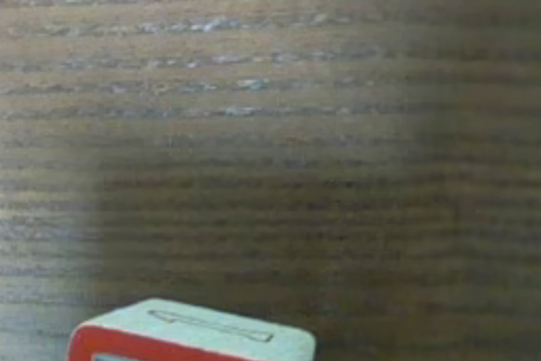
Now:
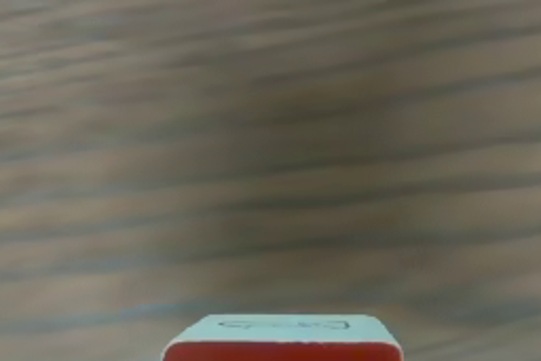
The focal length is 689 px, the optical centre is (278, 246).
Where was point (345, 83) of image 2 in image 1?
out of view
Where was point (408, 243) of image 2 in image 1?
out of view
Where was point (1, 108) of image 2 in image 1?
out of view
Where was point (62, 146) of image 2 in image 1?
out of view
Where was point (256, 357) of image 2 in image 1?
moved
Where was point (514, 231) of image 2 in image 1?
out of view
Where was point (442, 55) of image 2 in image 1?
out of view
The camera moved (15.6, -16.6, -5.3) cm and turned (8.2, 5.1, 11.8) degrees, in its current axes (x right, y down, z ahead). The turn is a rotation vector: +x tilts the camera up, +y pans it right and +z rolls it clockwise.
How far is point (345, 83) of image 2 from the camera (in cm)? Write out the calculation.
Match in image 1: out of view, so can't triangulate
Depth by eye ~ 18.3 cm
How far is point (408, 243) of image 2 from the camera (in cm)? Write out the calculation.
Match in image 1: out of view, so can't triangulate
Depth by eye ~ 17.8 cm
